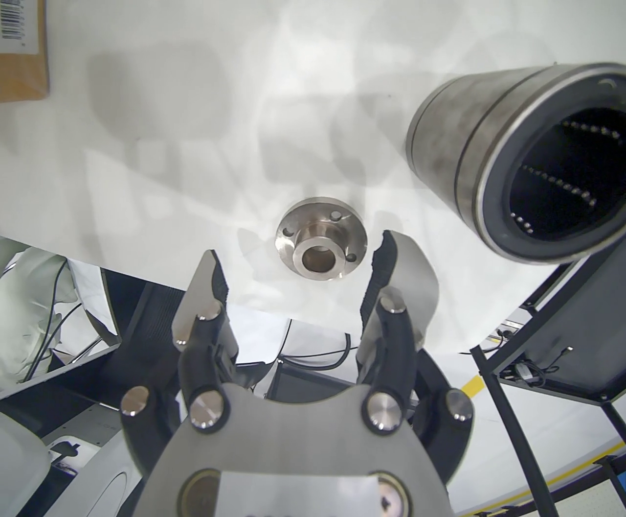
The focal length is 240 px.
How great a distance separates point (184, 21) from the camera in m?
0.097

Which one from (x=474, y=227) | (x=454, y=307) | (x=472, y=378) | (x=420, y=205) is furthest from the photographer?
(x=472, y=378)

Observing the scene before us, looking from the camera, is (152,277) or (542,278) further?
(152,277)

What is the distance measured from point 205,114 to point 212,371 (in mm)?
119

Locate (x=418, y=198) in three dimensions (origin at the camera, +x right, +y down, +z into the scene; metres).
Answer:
(0.062, -0.028, 0.125)

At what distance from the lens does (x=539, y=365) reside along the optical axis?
44.1 cm

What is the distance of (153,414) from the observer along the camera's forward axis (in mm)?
66

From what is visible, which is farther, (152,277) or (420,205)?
(152,277)

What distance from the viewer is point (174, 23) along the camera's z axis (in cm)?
9.7

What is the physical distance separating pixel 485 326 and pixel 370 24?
7.94 inches

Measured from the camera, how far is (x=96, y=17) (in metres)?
0.098

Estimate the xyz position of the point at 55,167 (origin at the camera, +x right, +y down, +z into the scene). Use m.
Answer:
(-0.167, -0.056, 0.145)

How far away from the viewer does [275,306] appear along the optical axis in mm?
187

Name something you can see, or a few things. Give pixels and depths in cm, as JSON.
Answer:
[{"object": "flange", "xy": [320, 240], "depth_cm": 12.4}, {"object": "sleeve", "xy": [489, 147], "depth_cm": 5.0}]

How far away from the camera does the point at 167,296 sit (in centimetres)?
55.7

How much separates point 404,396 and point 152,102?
0.169 meters

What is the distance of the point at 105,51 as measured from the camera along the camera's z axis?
0.348ft

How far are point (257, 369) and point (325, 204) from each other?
25.55 inches
